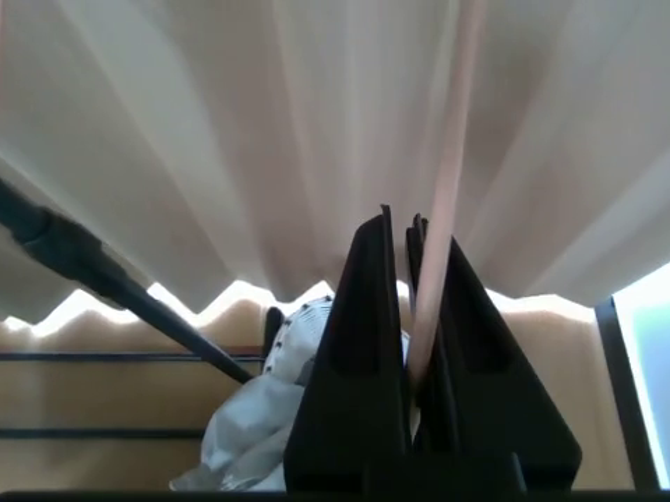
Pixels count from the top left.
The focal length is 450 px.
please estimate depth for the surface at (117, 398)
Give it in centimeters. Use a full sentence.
In this image, the depth of the surface at (117, 398) is roughly 98.9 cm.
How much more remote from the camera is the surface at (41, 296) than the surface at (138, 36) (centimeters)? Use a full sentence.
Along the optical axis, the surface at (41, 296) lies beyond the surface at (138, 36) by 58.0 cm.
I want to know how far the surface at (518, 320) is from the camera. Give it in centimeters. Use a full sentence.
The picture puts the surface at (518, 320) at a depth of 105.3 cm.
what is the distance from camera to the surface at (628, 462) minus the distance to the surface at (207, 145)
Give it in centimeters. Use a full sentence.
Relative to the camera, the surface at (628, 462) is deeper than the surface at (207, 145) by 34.7 cm.
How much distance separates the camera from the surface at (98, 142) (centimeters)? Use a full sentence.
The estimated depth of the surface at (98, 142) from the camera is 56.4 cm.
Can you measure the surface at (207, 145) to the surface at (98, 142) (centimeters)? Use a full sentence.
The segment joining the surface at (207, 145) and the surface at (98, 142) has a length of 12.6 cm.
